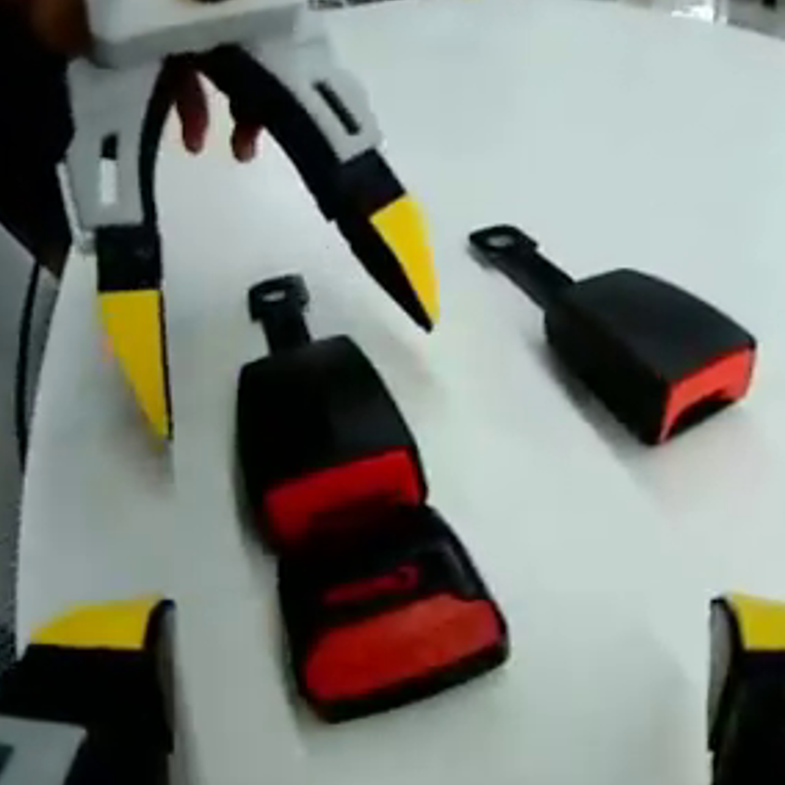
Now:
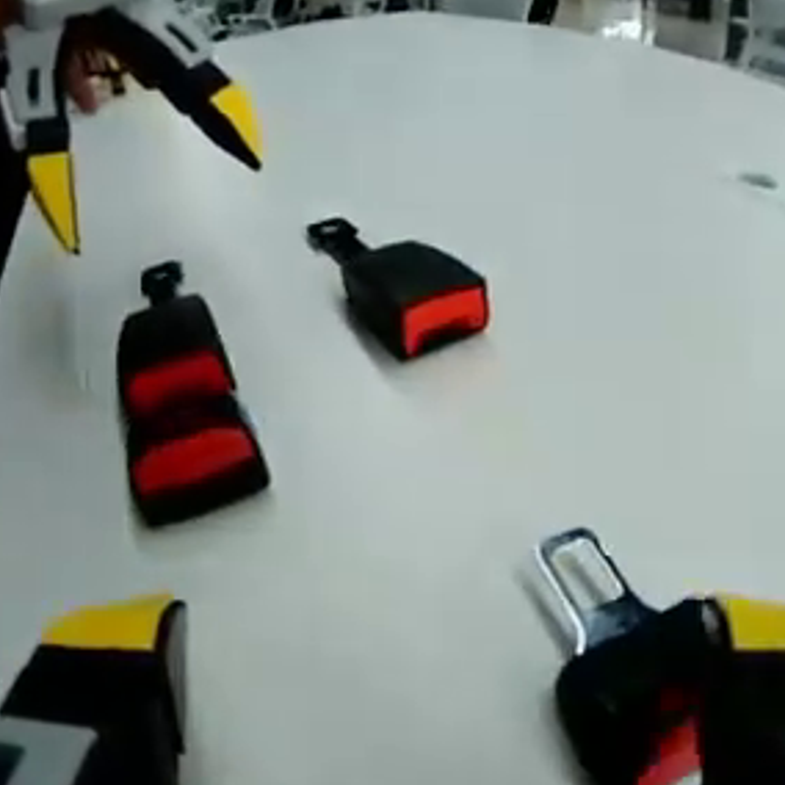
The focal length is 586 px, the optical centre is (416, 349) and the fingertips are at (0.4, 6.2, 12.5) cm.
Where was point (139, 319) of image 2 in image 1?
[262, 374]
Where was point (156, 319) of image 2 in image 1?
[289, 378]
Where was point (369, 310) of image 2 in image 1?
[599, 374]
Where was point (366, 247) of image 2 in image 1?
[564, 274]
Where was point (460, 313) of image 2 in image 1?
[725, 381]
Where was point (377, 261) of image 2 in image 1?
[596, 301]
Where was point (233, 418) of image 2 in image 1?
[455, 569]
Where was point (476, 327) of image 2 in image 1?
[738, 394]
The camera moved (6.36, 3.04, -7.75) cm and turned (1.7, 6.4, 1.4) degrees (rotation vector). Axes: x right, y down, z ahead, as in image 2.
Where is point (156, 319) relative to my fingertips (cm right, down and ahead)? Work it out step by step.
In image 1: (289, 378)
Lens distortion: large, but it has little effect on this depth
Corrected for the turn = (289, 378) rotated by (-1.7, -6.4, -1.4) degrees = (219, 401)
Parallax in y = 401 - 319 = 82 px
Pixels from centre = 401 - 349 = 52 px
Depth = (focal length · move down - pixels from centre · move ahead) / parallax = (586 · 3.04 - 52 · (-7.75)) / 82 = (1781.44 - (-403)) / 82 = 2184.44 / 82 = 26.6 cm
Right of the camera ≈ -12.7 cm
Down from the camera ≈ -1.5 cm
From the fingertips = (right, down, depth) - fingertips = (-12.7, -1.5, 26.6) - (0.4, 6.2, 12.5) = (-13.1, -7.7, 14.1) cm
Would closing now pinch that exact spot? no
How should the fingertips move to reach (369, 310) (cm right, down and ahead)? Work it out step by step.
In image 1: (599, 374)
Lens distortion: small
Corrected for the turn = (599, 374) rotated by (-1.7, -6.4, -1.4) degrees = (530, 387)
Parallax in x = 530 - 369 = 161 px
Pixels from centre = 530 - 416 = 114 px
Depth = (focal length · move right - pixels from centre · move ahead) / parallax = (586 · 6.36 - 114 · (-7.75)) / 161 = (3726.96 - (-883.5)) / 161 = 4610.46 / 161 = 28.6 cm
Right of the camera = (x - centre x) · depth / focal length = (369 - 416) · 28.6 / 586 = -2.3 cm
Down from the camera = (y - centre y) · depth / focal length = (310 - 349) · 28.6 / 586 = -1.9 cm
From the fingertips = (right, down, depth) - fingertips = (-2.3, -1.9, 28.6) - (0.4, 6.2, 12.5) = (-2.7, -8.1, 16.1) cm
Would closing now pinch that exact spot? no
